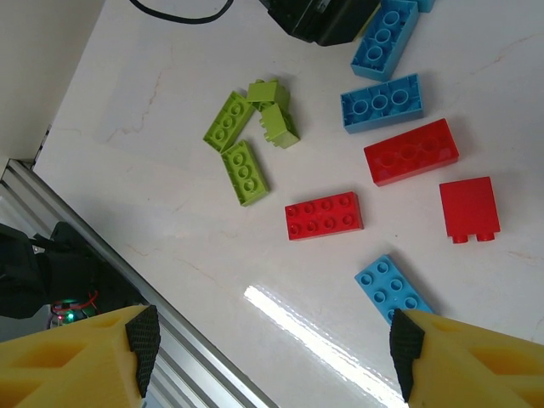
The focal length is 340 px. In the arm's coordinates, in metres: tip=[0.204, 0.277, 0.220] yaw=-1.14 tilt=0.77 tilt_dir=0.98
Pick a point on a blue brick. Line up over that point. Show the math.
Blue brick: pixel (384, 284)
Going straight down, the gripper lands at: (381, 284)
Offset right in the image: about 0.002 m
Offset up in the image: about 0.000 m
Image right, in the arm's axes = (cos(yaw), sin(yaw)) = (cos(-1.14), sin(-1.14)) = (0.418, -0.909)
Image up, in the arm's axes = (-sin(yaw), cos(yaw)) = (0.909, 0.418)
Move = offset right * image right + offset up * image up = 0.002 * (0.418, -0.909) + 0.000 * (0.909, 0.418) = (0.001, -0.002) m
Target = tip + move = (0.204, 0.277) + (0.001, -0.002) = (0.205, 0.275) m
Distance to move = sqrt(0.001^2 + (-0.002)^2) = 0.002 m
Lined up before the move (within 0.02 m)? 0.002 < 0.02, so yes
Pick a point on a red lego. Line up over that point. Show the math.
Red lego: pixel (423, 149)
Going straight down, the gripper lands at: (381, 284)
Offset right in the image: about 0.036 m
Offset up in the image: about 0.103 m
Image right, in the arm's axes = (cos(yaw), sin(yaw)) = (cos(-1.14), sin(-1.14)) = (0.418, -0.909)
Image up, in the arm's axes = (-sin(yaw), cos(yaw)) = (0.909, 0.418)
Move = offset right * image right + offset up * image up = 0.036 * (0.418, -0.909) + 0.103 * (0.909, 0.418) = (0.109, 0.010) m
Target = tip + move = (0.204, 0.277) + (0.109, 0.010) = (0.313, 0.287) m
Distance to move = sqrt(0.109^2 + 0.010^2) = 0.109 m
Lined up before the move (within 0.02 m)? 0.109 >= 0.02, so no
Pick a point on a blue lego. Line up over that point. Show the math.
Blue lego: pixel (389, 30)
Going straight down, the gripper lands at: (381, 284)
Offset right in the image: about 0.017 m
Offset up in the image: about 0.212 m
Image right, in the arm's axes = (cos(yaw), sin(yaw)) = (cos(-1.14), sin(-1.14)) = (0.418, -0.909)
Image up, in the arm's axes = (-sin(yaw), cos(yaw)) = (0.909, 0.418)
Move = offset right * image right + offset up * image up = 0.017 * (0.418, -0.909) + 0.212 * (0.909, 0.418) = (0.200, 0.073) m
Target = tip + move = (0.204, 0.277) + (0.200, 0.073) = (0.404, 0.350) m
Distance to move = sqrt(0.200^2 + 0.073^2) = 0.213 m
Lined up before the move (within 0.02 m)? 0.213 >= 0.02, so no
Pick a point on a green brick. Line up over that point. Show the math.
Green brick: pixel (248, 182)
Going straight down, the gripper lands at: (381, 284)
Offset right in the image: about -0.128 m
Offset up in the image: about 0.096 m
Image right, in the arm's axes = (cos(yaw), sin(yaw)) = (cos(-1.14), sin(-1.14)) = (0.418, -0.909)
Image up, in the arm's axes = (-sin(yaw), cos(yaw)) = (0.909, 0.418)
Move = offset right * image right + offset up * image up = -0.128 * (0.418, -0.909) + 0.096 * (0.909, 0.418) = (0.034, 0.156) m
Target = tip + move = (0.204, 0.277) + (0.034, 0.156) = (0.238, 0.433) m
Distance to move = sqrt(0.034^2 + 0.156^2) = 0.160 m
Lined up before the move (within 0.02 m)? 0.160 >= 0.02, so no
